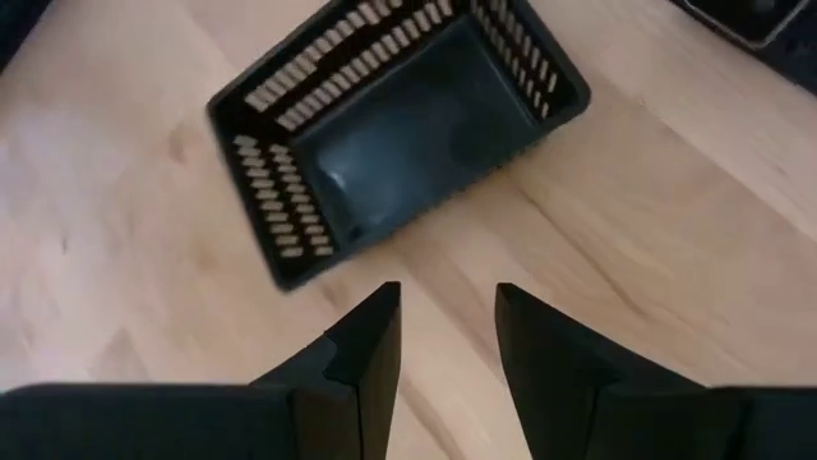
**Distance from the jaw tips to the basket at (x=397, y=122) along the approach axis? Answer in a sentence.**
I'd say 15.3 centimeters.

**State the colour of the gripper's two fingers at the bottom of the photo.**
Black

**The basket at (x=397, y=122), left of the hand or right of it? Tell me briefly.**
My answer: left.

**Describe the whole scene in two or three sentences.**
An empty, dark rectangular basket with slotted sides sits on a pale wooden surface, seen from above. Two black gripper fingers reach in from the bottom edge with a gap between them. Parts of other dark objects show in the top corners, and the image is slightly blurry.

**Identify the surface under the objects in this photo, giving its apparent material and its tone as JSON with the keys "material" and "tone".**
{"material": "wood", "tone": "light"}

